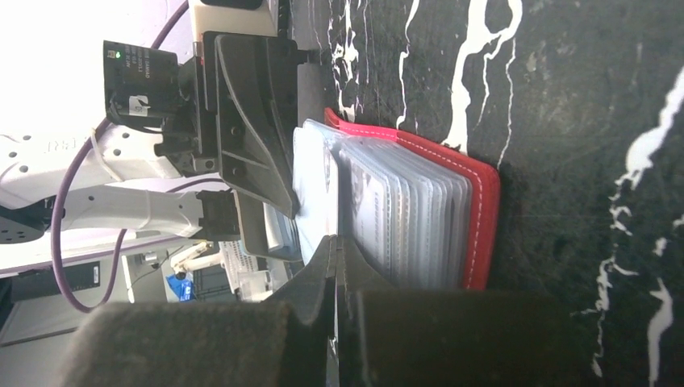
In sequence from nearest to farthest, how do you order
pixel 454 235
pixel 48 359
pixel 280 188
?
pixel 454 235
pixel 280 188
pixel 48 359

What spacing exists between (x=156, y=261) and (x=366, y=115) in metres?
1.20

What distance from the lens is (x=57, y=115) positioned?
717 millimetres

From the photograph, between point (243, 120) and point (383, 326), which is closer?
point (383, 326)

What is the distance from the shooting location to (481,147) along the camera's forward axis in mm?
99

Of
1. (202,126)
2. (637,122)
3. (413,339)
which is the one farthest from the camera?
(202,126)

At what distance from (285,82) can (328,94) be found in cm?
3.2

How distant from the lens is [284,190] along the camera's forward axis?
210mm

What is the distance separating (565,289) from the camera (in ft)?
0.26

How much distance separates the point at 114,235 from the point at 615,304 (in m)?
1.01

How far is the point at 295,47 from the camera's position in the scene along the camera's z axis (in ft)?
0.79

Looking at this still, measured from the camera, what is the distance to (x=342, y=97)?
205mm

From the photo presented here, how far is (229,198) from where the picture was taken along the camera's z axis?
62.0 centimetres

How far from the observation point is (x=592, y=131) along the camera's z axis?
6.8 centimetres

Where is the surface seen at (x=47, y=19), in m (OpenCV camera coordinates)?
(-0.538, -0.323, 0.631)

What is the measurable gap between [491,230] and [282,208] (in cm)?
14.2

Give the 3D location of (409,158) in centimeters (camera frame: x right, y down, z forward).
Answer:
(2.3, -1.3, 12.1)

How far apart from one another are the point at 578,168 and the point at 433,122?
0.06 metres

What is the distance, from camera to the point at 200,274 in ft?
9.73

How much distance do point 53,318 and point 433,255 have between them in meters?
4.00

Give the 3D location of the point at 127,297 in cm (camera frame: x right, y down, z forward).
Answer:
(-68.8, 32.1, 111.0)

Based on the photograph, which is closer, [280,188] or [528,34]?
[528,34]

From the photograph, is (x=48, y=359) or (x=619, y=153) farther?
(x=48, y=359)
